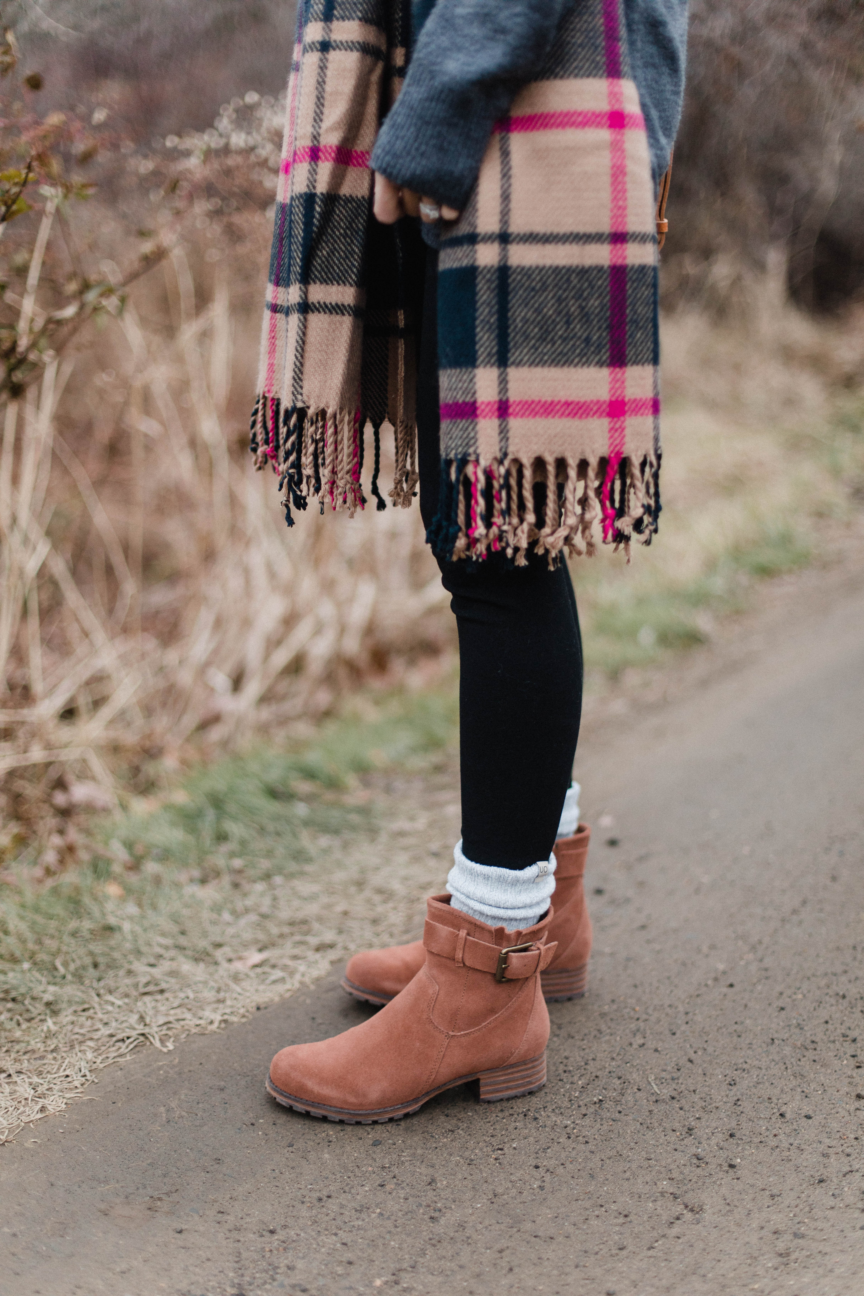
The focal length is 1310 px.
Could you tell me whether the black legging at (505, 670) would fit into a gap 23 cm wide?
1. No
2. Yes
2
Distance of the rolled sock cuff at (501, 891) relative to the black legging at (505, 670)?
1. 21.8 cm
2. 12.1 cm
1
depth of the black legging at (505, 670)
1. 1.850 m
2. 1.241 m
2
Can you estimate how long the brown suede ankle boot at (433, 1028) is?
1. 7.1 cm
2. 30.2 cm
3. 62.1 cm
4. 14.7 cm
2
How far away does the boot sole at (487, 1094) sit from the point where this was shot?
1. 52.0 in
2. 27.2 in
1
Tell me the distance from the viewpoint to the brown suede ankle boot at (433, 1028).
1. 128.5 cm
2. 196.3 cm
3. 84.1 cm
1
